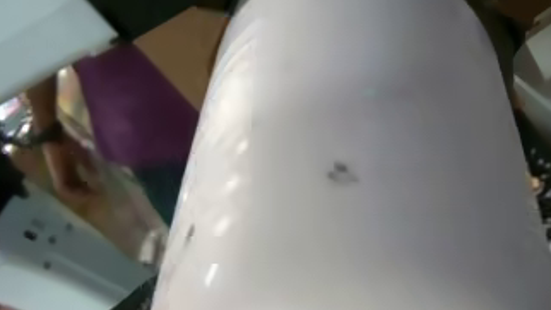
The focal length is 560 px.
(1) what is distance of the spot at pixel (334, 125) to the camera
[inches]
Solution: 3.3 inches, roughly.
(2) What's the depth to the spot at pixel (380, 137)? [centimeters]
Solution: 8.2 centimeters from the camera.
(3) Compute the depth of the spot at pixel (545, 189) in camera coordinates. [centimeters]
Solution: Approximately 57.1 centimeters.
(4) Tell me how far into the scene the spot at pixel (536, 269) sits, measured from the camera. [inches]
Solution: Approximately 3.0 inches.
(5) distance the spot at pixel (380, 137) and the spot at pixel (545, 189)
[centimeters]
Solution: Straight line: 56.3 centimeters.
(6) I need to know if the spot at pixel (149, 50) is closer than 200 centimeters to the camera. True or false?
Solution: True
